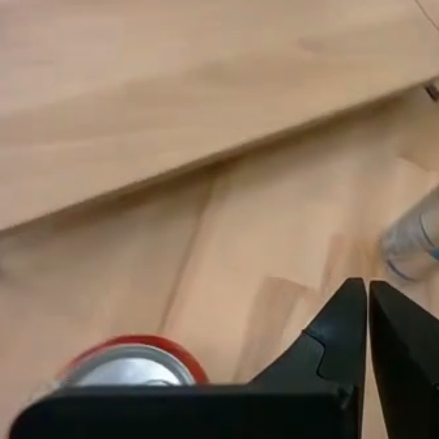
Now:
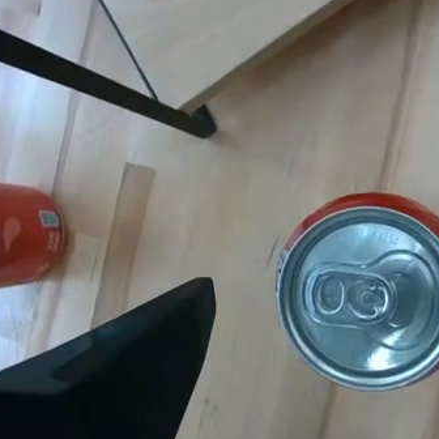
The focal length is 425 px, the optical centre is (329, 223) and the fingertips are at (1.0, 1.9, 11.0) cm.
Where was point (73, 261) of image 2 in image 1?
out of view
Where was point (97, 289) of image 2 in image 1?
out of view
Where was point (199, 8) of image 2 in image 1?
[9, 162]
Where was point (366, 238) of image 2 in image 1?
[135, 369]
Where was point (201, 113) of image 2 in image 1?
out of view
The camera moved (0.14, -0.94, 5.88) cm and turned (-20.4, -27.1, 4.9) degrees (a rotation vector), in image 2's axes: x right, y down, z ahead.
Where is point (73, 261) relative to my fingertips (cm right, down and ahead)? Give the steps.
Match in image 1: out of view, so can't triangulate
Depth ≈ 27.9 cm
Right of the camera = (x - centre x) × depth / focal length = (73 - 329) × 27.9 / 425 = -16.8 cm
Down from the camera = (y - centre y) × depth / focal length = (261 - 223) × 27.9 / 425 = 2.5 cm
From the fingertips = (right, down, depth) - fingertips = (-16.8, 2.5, 27.9) - (1.0, 1.9, 11.0) = (-17.8, 0.6, 16.9) cm
Is that point where the fingertips would close? no
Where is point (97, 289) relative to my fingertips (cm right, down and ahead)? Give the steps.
Match in image 1: out of view, so can't triangulate
Depth ≈ 27.6 cm
Right of the camera = (x - centre x) × depth / focal length = (97 - 329) × 27.6 / 425 = -15.1 cm
Down from the camera = (y - centre y) × depth / focal length = (289 - 223) × 27.6 / 425 = 4.3 cm
From the fingertips = (right, down, depth) - fingertips = (-15.1, 4.3, 27.6) - (1.0, 1.9, 11.0) = (-16.1, 2.4, 16.6) cm
Is that point where the fingertips would close? no
